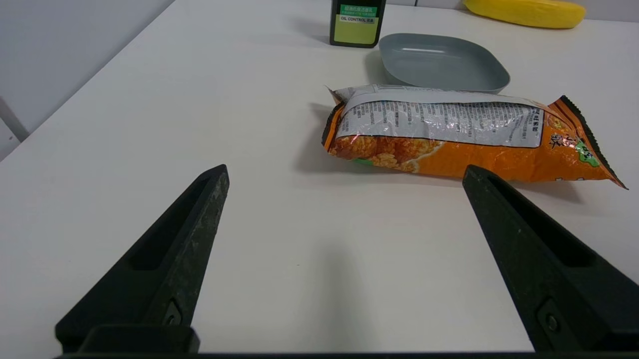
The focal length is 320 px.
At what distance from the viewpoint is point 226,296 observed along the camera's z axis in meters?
0.179

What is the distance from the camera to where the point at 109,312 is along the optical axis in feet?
0.207

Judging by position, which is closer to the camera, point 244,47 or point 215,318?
point 215,318

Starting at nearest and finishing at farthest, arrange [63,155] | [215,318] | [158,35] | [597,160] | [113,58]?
[215,318] → [597,160] → [63,155] → [113,58] → [158,35]

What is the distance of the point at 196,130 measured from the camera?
28.3 centimetres

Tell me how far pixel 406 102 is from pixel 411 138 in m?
0.028

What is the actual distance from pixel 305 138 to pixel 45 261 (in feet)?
0.642

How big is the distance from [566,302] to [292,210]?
0.171 metres

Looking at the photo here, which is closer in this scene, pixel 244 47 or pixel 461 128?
pixel 461 128

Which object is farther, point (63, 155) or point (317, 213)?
point (63, 155)

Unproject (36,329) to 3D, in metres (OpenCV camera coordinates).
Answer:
(-0.143, 0.075, 0.162)

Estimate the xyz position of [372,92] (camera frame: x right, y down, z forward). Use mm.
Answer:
(40, -68, 244)

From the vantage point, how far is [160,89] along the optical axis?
327mm

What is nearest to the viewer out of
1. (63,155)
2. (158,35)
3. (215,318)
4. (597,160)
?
(215,318)

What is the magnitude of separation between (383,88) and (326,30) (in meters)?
0.257

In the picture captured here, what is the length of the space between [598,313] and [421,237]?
0.498 ft

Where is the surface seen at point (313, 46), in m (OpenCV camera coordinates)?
(-0.007, -0.176, 0.417)

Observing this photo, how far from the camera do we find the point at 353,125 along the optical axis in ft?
0.741

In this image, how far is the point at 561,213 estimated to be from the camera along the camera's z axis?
23.5 cm

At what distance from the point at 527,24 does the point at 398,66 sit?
0.973 ft

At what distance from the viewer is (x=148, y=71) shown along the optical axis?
1.152 ft

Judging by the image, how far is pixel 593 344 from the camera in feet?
0.209

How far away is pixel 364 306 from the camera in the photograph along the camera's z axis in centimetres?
17.9
